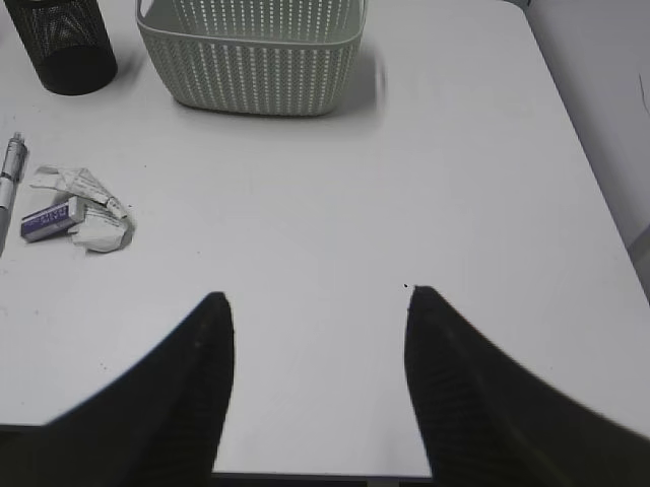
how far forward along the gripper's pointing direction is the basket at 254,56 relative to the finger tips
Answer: Around 350 millimeters.
